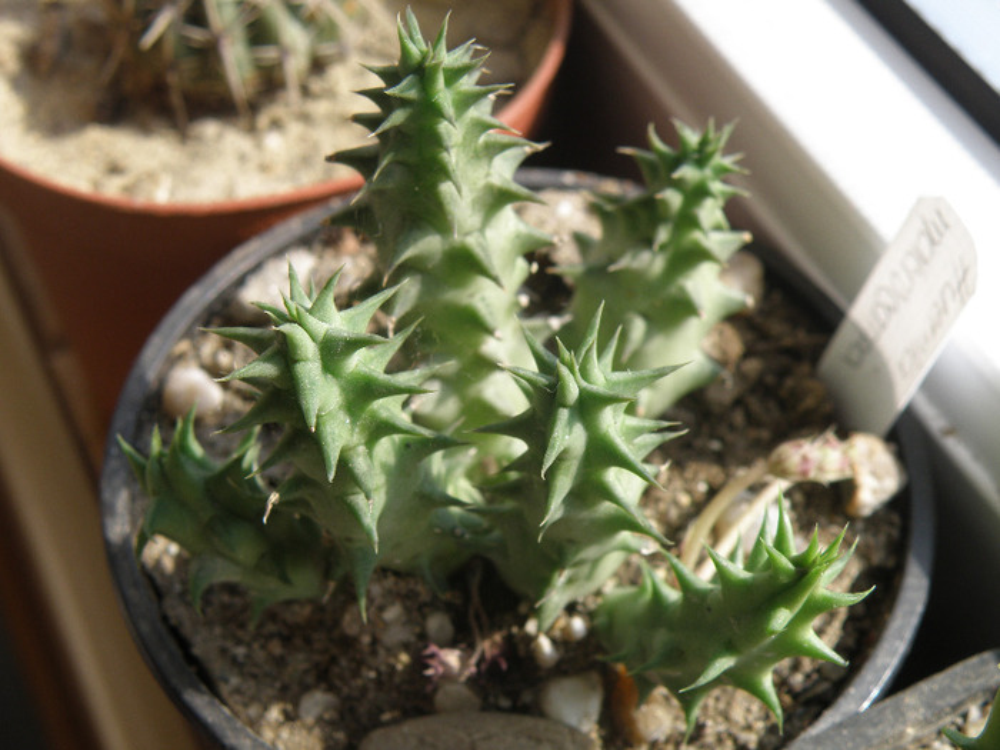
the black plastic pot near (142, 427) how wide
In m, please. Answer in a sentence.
The real-world width of the black plastic pot near (142, 427) is close to 0.106 m.
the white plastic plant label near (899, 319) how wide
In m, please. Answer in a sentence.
The real-world width of the white plastic plant label near (899, 319) is close to 0.012 m.
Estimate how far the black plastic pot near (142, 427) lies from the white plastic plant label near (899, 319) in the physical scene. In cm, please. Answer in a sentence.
Measured in 3D, the distance from the white plastic plant label near (899, 319) to the black plastic pot near (142, 427) is 10.2 cm.
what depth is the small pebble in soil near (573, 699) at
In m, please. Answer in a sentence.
The small pebble in soil near (573, 699) lies at roughly 0.193 m from the camera.
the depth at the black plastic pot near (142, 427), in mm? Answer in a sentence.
The z-distance from the camera to the black plastic pot near (142, 427) is 214 mm.
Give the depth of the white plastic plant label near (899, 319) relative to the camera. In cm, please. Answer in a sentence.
The range from the camera to the white plastic plant label near (899, 319) is 19.9 cm.
